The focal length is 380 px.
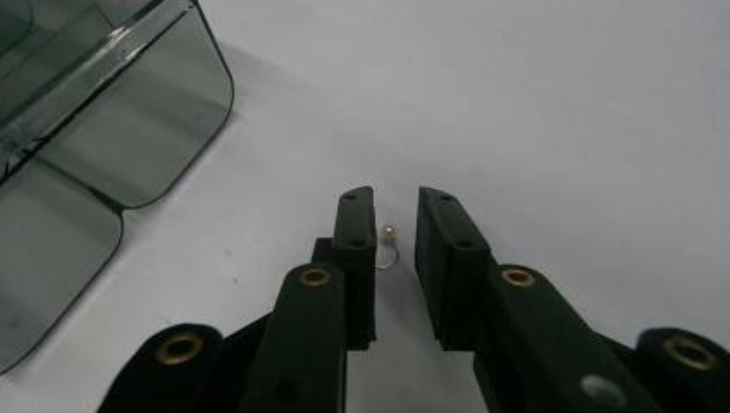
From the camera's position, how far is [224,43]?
0.17m

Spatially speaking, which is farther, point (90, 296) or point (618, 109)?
point (618, 109)

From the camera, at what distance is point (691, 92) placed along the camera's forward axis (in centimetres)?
13.9

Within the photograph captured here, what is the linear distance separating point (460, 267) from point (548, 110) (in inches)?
3.84

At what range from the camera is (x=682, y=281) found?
0.11 meters

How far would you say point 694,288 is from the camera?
0.11m

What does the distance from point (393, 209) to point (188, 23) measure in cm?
8.4

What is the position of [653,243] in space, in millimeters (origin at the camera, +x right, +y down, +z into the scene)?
(89, 12, 114)

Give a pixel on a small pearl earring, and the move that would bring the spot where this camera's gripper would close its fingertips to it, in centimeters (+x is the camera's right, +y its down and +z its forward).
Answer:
(388, 246), offset (-0.1, 0.6, 0.7)

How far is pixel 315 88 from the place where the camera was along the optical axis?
150mm

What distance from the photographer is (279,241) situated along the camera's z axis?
0.12 m

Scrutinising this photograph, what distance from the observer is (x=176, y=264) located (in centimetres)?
12.1

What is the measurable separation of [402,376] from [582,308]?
55 millimetres

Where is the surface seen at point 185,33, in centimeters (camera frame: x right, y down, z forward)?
(-5.4, -5.2, 11.1)

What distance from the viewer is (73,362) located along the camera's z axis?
109 millimetres

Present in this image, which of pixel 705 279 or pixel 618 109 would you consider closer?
pixel 705 279

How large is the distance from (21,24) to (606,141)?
0.26 m
